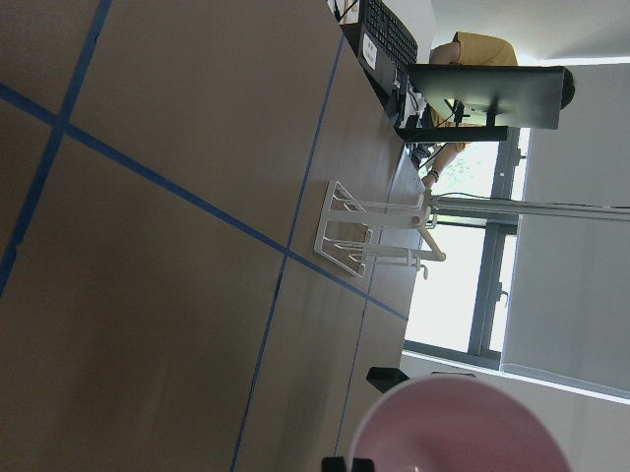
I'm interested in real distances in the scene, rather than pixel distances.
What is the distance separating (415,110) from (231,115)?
1064 millimetres

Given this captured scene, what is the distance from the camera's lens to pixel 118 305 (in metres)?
0.440

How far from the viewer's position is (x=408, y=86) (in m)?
1.317

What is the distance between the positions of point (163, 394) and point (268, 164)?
32.3 centimetres

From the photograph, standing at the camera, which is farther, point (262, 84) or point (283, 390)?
point (283, 390)

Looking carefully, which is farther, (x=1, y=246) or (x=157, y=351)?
(x=157, y=351)

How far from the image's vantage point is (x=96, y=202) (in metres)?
0.407

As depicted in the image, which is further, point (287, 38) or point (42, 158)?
point (287, 38)

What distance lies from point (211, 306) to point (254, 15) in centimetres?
36.7

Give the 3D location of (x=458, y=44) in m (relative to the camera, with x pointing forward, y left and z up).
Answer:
(2.102, -0.655, 0.893)

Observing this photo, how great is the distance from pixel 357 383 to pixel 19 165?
2.894 ft

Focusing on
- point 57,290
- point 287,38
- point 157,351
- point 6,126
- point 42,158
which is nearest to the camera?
point 6,126

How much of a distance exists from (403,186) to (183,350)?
2.707ft

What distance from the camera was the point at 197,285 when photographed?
21.15 inches

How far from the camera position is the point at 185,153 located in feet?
1.626

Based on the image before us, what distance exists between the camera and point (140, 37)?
42.7 cm

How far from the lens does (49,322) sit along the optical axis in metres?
0.380

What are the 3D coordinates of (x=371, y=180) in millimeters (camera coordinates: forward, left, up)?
(998, -122, 127)

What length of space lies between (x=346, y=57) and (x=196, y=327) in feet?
1.798

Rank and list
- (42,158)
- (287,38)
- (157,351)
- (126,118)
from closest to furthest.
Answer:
(42,158) → (126,118) → (157,351) → (287,38)

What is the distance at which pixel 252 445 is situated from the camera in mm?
686

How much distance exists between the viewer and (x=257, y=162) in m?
0.615

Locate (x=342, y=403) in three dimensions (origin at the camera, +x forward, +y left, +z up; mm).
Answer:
(992, -57, -358)
